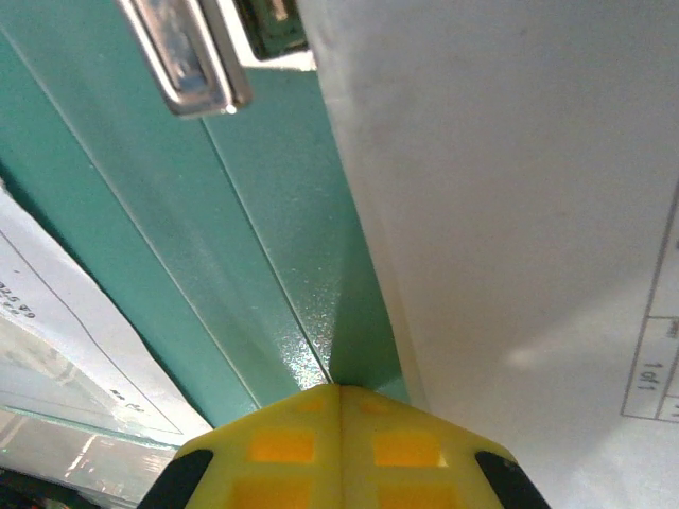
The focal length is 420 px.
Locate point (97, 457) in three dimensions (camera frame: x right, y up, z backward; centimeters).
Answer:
(-11.2, -9.4, -19.2)

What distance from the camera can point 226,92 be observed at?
0.045 m

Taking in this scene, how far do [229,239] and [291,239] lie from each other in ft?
0.034

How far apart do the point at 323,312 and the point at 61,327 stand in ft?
0.222

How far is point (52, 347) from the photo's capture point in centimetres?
10.8

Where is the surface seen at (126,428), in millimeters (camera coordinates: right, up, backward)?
(-73, -60, -143)

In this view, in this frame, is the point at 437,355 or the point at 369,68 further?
the point at 437,355

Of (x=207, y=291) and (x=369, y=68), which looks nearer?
(x=369, y=68)

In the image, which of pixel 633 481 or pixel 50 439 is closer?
pixel 633 481

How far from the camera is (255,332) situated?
3.21 inches

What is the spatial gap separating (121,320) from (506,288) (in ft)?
0.252

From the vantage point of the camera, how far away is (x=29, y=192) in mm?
70

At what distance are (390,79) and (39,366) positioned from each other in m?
0.131

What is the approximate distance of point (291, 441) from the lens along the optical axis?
0.071m

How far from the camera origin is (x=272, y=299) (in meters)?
0.073

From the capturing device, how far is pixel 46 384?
0.434 ft

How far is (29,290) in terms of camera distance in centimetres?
8.9

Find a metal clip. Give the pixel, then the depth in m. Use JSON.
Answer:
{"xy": [196, 64], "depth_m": 0.044}
